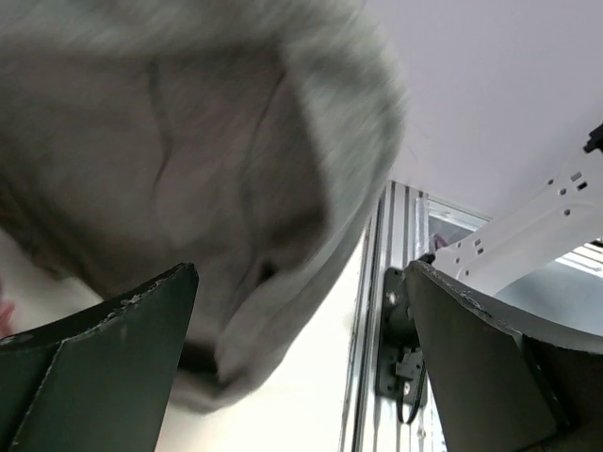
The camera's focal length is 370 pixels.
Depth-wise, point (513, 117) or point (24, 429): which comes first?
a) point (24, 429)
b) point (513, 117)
a) point (24, 429)

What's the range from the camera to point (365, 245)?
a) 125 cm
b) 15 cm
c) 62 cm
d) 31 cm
c) 62 cm

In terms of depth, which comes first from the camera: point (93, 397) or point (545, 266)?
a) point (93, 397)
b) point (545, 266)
a) point (93, 397)

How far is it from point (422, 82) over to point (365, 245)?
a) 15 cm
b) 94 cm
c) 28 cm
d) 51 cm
c) 28 cm

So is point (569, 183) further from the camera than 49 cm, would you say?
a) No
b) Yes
a) No

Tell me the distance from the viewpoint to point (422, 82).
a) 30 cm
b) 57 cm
b) 57 cm

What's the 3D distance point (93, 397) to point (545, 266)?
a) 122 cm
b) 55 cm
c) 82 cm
c) 82 cm

